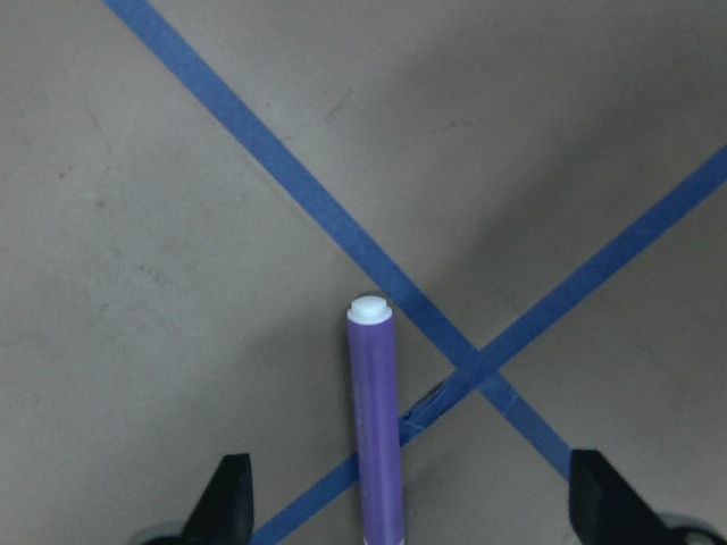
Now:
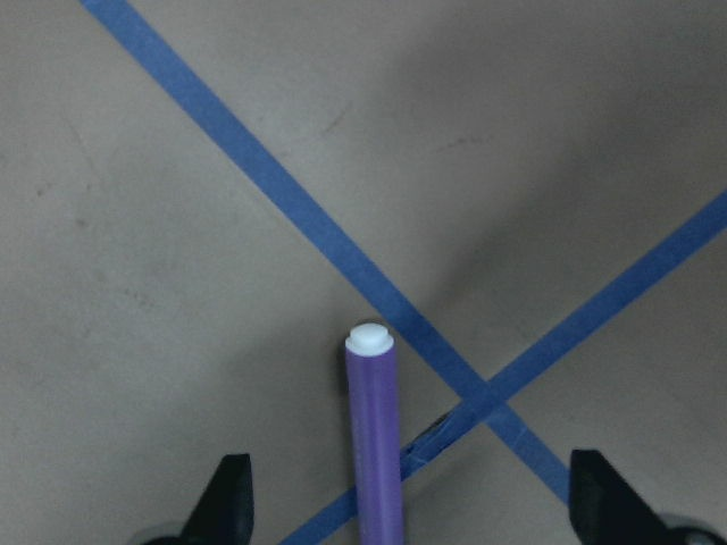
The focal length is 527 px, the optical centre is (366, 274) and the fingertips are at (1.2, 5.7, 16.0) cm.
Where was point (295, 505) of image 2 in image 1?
[300, 472]
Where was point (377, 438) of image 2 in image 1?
[378, 408]
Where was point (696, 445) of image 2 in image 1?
[677, 411]
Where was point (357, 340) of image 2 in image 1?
[357, 310]
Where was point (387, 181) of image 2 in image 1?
[385, 162]
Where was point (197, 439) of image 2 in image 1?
[207, 409]
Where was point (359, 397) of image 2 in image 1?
[360, 365]
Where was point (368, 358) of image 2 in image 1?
[368, 327]
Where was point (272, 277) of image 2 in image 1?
[278, 253]
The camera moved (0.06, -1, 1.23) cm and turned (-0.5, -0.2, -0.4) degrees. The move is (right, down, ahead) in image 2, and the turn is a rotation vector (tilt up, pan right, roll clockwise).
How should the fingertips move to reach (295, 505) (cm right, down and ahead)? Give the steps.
In image 1: (300, 472)
Lens distortion: small
With the camera's turn undone = (300, 472) rotated by (0.5, 0.2, 0.4) degrees = (301, 466)
Parallax in y = 466 − 505 = -39 px
Pixels from centre = 466 − 274 = 192 px
Depth = (focal length × move down − pixels from centre × move ahead) ÷ parallax = (527 × (-1) − 192 × 1.23) ÷ (-39) = (-527 − 236.16) ÷ (-39) = -763.16 ÷ (-39) = 19.6 cm
Right of the camera = (x − centre x) × depth ÷ focal length = (295 − 366) × 19.6 ÷ 527 = -2.6 cm
Down from the camera = (y − centre y) × depth ÷ focal length = (505 − 274) × 19.6 ÷ 527 = 8.6 cm
From the fingertips = (right, down, depth) − fingertips = (-2.6, 8.6, 19.6) − (1.2, 5.7, 16.0) = (-3.8, 2.9, 3.6) cm
Would closing now pinch that exact spot? no
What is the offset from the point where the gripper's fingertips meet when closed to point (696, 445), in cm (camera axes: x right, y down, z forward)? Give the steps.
In image 1: (677, 411)
Lens distortion: small
With the camera's turn undone = (677, 411) rotated by (0.5, 0.2, 0.4) degrees = (678, 409)
Parallax in y = 409 − 445 = -36 px
Pixels from centre = 409 − 274 = 135 px
Depth = (focal length × move down − pixels from centre × move ahead) ÷ parallax = (527 × (-1) − 135 × 1.23) ÷ (-36) = (-527 − 166.05) ÷ (-36) = -693.05 ÷ (-36) = 19.3 cm
Right of the camera = (x − centre x) × depth ÷ focal length = (696 − 366) × 19.3 ÷ 527 = 12.1 cm
Down from the camera = (y − centre y) × depth ÷ focal length = (445 − 274) × 19.3 ÷ 527 = 6.3 cm
From the fingertips = (right, down, depth) − fingertips = (12.1, 6.3, 19.3) − (1.2, 5.7, 16.0) = (10.9, 0.6, 3.3) cm
Would closing now pinch that exact spot? no
